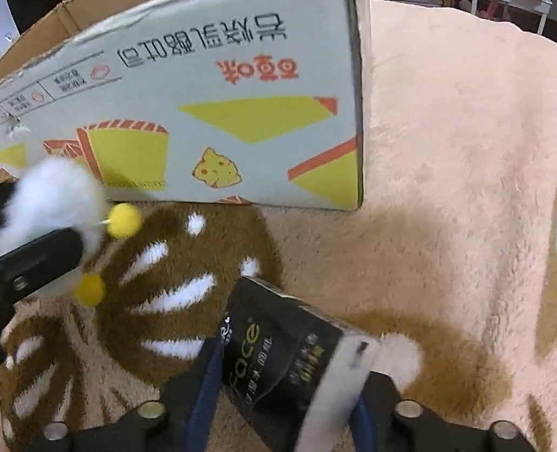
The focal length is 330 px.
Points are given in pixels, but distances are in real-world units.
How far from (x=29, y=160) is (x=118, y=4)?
14.3 centimetres

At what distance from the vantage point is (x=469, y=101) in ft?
0.616

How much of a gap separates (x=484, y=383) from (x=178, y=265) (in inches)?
6.59

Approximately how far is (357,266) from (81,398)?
180mm

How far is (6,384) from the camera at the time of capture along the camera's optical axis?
0.170 meters

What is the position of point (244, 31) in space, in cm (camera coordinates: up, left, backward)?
(5.6, 1.0, -8.3)

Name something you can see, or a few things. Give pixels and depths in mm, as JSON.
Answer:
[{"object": "tissue pack", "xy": [292, 368], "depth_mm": 89}]

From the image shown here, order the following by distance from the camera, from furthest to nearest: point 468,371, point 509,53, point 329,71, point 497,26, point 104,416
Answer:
point 497,26 > point 509,53 > point 104,416 > point 468,371 > point 329,71

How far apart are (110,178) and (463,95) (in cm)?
23.1

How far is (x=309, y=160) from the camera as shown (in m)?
0.132

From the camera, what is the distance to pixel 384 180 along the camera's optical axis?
17.3cm

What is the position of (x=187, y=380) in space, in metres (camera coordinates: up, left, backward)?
(-0.044, 0.026, -0.086)

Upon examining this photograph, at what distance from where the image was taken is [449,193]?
0.530ft

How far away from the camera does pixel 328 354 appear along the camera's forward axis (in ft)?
0.272

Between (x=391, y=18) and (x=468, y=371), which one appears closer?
(x=468, y=371)

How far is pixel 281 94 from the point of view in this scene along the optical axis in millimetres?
103

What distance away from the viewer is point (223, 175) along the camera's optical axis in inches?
6.00

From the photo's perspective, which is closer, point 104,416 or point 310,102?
point 310,102
